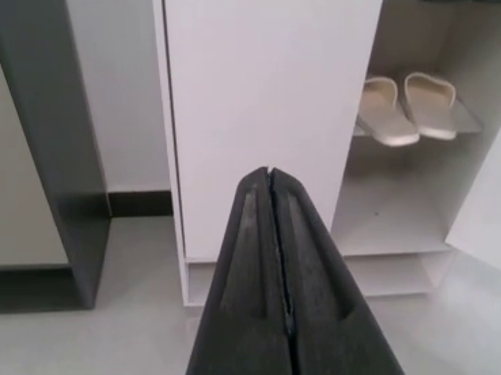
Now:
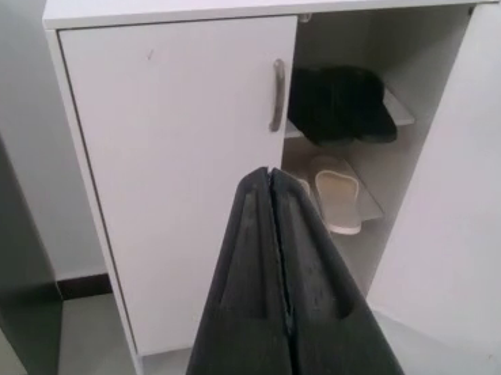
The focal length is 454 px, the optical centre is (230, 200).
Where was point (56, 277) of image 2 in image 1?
[107, 189]
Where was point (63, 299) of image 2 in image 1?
[111, 216]
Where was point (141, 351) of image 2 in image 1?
[190, 257]
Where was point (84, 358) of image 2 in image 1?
[128, 272]
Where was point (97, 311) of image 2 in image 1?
[147, 232]
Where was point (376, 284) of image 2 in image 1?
[465, 212]
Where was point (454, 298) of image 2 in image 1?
out of view
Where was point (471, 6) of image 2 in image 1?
out of view
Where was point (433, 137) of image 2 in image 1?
out of view
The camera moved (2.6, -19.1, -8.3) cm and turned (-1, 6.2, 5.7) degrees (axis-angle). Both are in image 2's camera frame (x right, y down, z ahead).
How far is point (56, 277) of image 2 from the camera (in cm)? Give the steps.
Match in image 1: (107, 189)
Lens distortion: small
With the camera's turn undone = (107, 189) rotated by (1, -6.2, -5.7) degrees = (52, 196)
Shift in y = 196 - 277 = -81 px
Pixels from centre = 196 - 200 = -4 px
Depth = (focal length * move down - pixels from centre * move ahead) / shift = (454 * (-19.1) - (-4) * (-8.3)) / (-81) = (-8671.4 - 33.2) / (-81) = -8704.6 / (-81) = 107.5 cm
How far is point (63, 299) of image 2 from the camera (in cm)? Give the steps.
Match in image 1: (111, 216)
Lens distortion: small
With the camera's turn undone = (111, 216) rotated by (1, -6.2, -5.7) degrees = (59, 223)
Shift in y = 223 - 299 = -76 px
Pixels from centre = 223 - 200 = 23 px
Depth = (focal length * move down - pixels from centre * move ahead) / shift = (454 * (-19.1) - 23 * (-8.3)) / (-76) = (-8671.4 - (-190.9)) / (-76) = -8480.5 / (-76) = 111.6 cm
